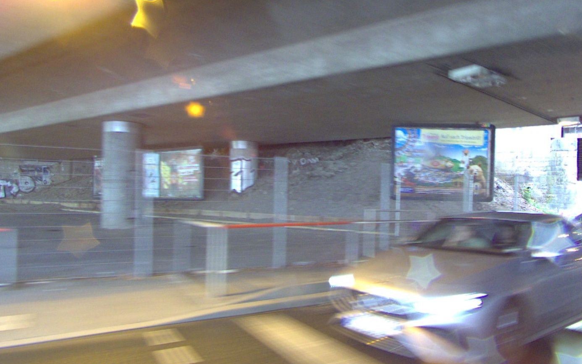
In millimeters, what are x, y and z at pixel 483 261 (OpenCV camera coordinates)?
(1909, 756, 4026)

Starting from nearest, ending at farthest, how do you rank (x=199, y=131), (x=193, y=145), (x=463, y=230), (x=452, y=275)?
(x=452, y=275), (x=463, y=230), (x=199, y=131), (x=193, y=145)

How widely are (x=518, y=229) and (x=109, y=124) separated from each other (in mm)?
16008

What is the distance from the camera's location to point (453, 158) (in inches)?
638

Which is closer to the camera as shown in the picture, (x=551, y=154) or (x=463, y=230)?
(x=463, y=230)

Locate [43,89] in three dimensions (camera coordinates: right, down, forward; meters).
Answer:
(-9.73, -3.48, 16.63)

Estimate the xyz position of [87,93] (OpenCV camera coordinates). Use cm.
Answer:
(-784, -325, 1622)

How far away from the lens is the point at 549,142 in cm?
2041

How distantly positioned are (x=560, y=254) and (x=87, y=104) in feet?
53.7

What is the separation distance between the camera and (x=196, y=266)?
820 cm

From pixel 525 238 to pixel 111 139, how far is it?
16.2 metres

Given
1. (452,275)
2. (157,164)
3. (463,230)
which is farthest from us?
(157,164)

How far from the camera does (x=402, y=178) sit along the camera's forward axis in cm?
1626

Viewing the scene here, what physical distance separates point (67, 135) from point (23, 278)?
1806cm

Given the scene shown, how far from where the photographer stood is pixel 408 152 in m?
16.3

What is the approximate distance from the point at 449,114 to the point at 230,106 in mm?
7775

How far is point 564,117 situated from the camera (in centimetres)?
1481

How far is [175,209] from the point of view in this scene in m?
22.6

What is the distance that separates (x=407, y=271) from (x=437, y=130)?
1338 centimetres

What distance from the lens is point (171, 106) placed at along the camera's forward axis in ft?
46.0

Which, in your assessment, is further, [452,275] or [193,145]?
[193,145]

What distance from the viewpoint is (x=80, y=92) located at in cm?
1638

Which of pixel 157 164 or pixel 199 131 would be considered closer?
pixel 199 131
